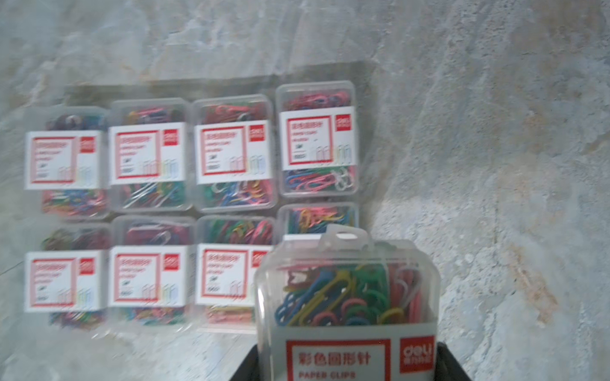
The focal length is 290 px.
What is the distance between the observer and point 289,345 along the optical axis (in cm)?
8.2

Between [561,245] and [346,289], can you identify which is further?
[561,245]

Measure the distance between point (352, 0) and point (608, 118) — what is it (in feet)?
0.666

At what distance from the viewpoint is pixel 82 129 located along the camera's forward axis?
8.23 inches

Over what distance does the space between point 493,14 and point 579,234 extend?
16.1cm

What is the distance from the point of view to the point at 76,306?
201mm

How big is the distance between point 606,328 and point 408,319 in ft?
0.688

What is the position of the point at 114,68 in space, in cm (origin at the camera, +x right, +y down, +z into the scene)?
(-13.8, -8.4, 23.7)

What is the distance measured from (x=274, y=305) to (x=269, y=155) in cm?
11.9

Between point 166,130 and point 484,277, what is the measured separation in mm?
234

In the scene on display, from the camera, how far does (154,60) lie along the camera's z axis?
9.18 inches

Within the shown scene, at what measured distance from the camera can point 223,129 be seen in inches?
7.64

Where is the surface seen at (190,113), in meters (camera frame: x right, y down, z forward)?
(-0.073, -0.047, 0.203)

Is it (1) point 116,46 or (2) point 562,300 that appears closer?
(2) point 562,300

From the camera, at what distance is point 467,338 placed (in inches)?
7.37

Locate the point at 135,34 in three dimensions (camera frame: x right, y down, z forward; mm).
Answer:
(-124, -108, 237)

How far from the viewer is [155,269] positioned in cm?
19.5

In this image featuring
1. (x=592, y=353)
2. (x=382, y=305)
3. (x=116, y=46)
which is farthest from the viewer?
(x=116, y=46)

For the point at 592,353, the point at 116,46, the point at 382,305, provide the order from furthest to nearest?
1. the point at 116,46
2. the point at 592,353
3. the point at 382,305

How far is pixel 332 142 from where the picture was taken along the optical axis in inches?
7.18

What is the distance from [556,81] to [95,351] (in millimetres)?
379

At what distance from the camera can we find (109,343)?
22.5 centimetres
